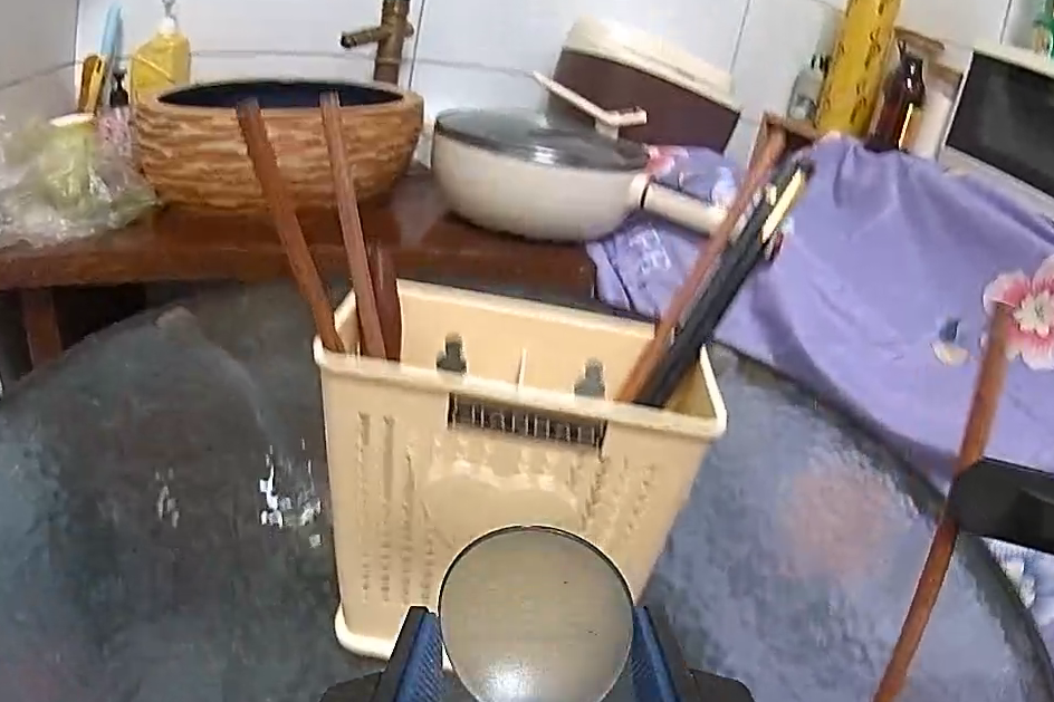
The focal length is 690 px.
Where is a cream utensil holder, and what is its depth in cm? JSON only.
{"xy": [520, 467], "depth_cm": 23.9}
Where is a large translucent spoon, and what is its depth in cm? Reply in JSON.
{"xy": [537, 645], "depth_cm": 13.0}
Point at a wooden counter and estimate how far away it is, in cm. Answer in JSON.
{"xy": [230, 255], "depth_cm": 67.3}
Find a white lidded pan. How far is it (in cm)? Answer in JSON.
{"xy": [543, 165], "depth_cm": 73.6}
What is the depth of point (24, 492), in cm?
33.7
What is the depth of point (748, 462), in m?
0.51
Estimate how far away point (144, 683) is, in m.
0.26
